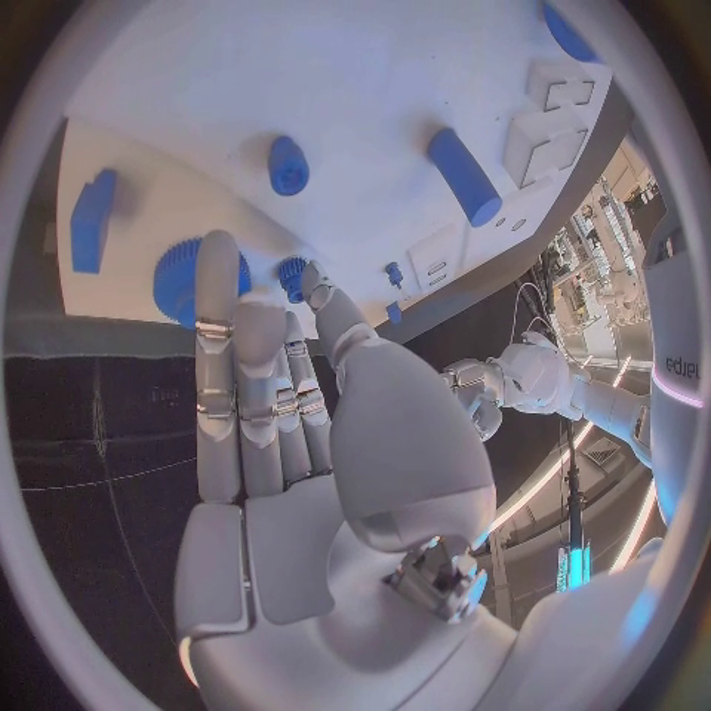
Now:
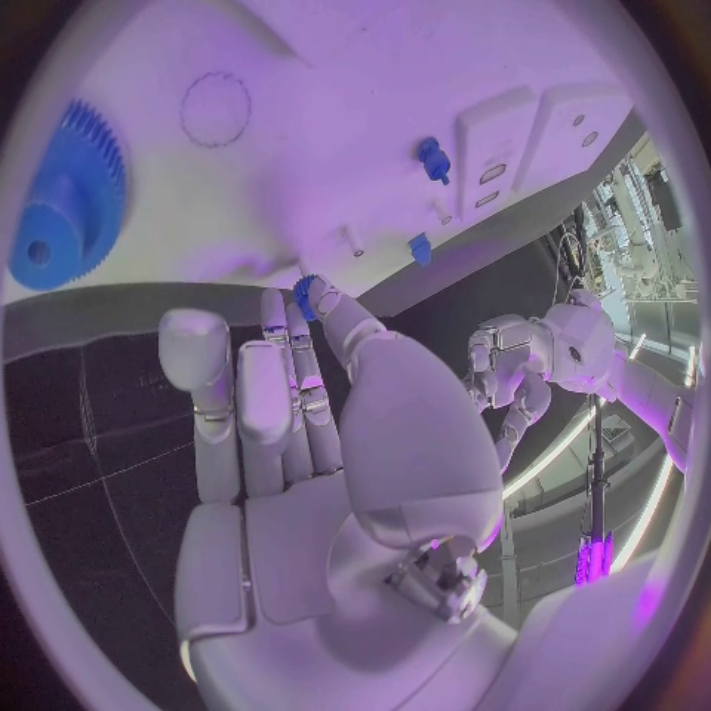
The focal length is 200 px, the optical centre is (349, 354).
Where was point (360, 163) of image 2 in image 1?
[353, 279]
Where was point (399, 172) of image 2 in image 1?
[375, 278]
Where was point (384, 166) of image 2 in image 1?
[366, 278]
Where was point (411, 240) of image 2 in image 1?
[387, 306]
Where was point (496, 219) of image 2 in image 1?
[455, 285]
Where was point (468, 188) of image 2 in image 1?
[421, 279]
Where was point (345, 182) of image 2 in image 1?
[345, 287]
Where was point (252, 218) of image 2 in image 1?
[294, 304]
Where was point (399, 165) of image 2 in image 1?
[374, 275]
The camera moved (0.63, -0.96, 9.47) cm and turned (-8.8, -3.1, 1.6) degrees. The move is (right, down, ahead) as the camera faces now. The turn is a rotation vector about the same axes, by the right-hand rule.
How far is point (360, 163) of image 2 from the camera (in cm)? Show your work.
Match in image 1: (353, 279)
Lens distortion: too large to triangulate
Depth by eye ~ 8.5 cm
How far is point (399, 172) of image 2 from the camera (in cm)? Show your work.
Match in image 1: (375, 278)
Lens distortion: too large to triangulate
Depth by eye ~ 9.9 cm
